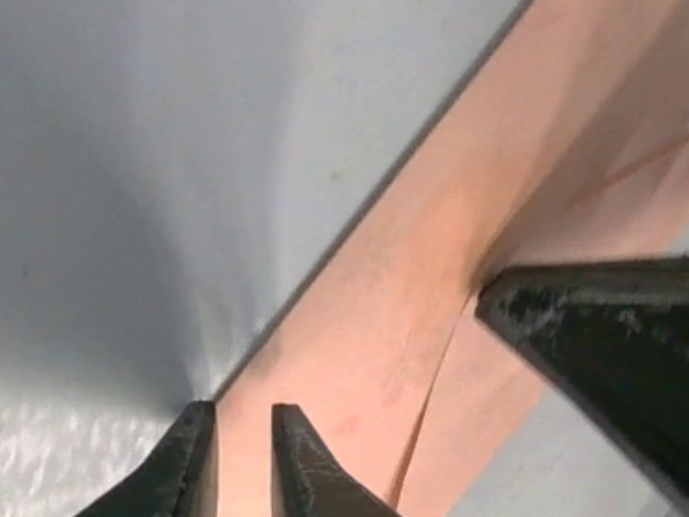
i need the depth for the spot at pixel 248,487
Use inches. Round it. 7 inches
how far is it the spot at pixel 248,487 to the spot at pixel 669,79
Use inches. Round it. 5 inches
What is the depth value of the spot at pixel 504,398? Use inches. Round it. 9 inches
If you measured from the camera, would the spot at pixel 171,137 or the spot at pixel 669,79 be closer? the spot at pixel 171,137
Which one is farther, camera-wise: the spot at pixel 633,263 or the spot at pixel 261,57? the spot at pixel 633,263
